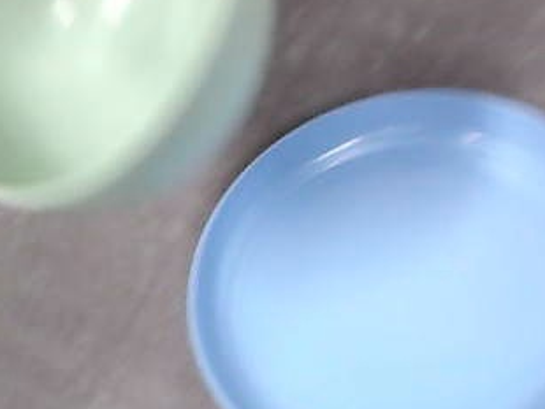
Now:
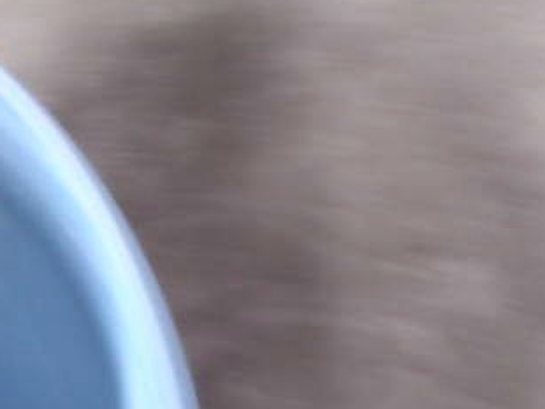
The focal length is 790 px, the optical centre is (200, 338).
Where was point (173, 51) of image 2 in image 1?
[379, 50]
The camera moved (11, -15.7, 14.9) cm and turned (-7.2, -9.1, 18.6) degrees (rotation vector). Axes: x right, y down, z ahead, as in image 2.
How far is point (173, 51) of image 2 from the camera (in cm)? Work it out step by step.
Same point in image 1: (379, 50)
Lens distortion: small
With the camera's turn undone = (379, 50) rotated by (7.2, 9.1, -18.6) degrees = (399, -151)
Shift in x = 399 - 173 = 226 px
Pixels from centre = 399 - 200 = 199 px
Depth = (focal length * move right - pixels from centre * move ahead) / shift = (790 * 11 - 199 * 14.9) / 226 = (8690 - 2965.1) / 226 = 5724.9 / 226 = 25.3 cm
